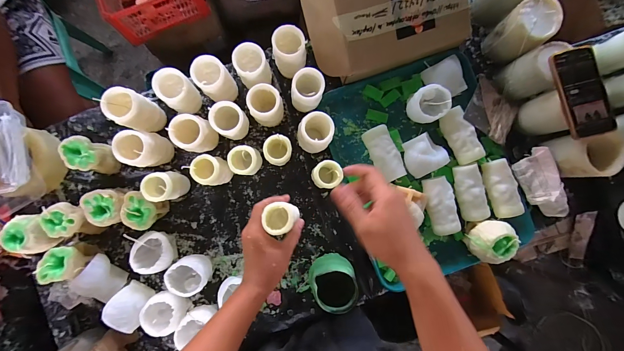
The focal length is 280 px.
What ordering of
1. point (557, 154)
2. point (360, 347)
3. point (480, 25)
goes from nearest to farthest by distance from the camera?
1. point (360, 347)
2. point (557, 154)
3. point (480, 25)

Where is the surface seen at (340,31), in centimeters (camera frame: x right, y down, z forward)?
(5.2, -26.3, 50.8)

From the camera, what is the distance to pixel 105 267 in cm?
51.9

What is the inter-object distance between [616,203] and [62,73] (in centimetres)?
142.0

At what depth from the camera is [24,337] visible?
56.9 centimetres

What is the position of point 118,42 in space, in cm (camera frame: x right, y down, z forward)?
(-90.5, -62.1, 130.1)

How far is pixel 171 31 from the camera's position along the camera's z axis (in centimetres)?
106.1

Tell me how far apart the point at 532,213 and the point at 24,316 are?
107.6 centimetres

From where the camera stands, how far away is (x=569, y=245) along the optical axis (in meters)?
0.899

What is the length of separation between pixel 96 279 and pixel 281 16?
114.6 centimetres

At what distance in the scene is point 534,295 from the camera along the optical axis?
124.8cm

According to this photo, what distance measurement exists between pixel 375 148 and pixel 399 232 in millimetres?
254

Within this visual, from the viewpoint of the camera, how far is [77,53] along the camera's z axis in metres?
1.280

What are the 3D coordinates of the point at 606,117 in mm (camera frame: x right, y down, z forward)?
(504, -100, 477)

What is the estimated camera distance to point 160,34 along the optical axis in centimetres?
104.2

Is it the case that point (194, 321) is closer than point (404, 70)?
Yes

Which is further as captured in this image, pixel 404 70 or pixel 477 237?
pixel 404 70

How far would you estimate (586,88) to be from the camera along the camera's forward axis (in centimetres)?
49.0

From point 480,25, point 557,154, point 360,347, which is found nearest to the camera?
point 360,347

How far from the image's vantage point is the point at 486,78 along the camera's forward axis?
0.624 meters

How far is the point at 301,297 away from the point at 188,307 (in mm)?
228

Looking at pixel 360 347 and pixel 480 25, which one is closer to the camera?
pixel 360 347

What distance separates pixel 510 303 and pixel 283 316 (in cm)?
120.0
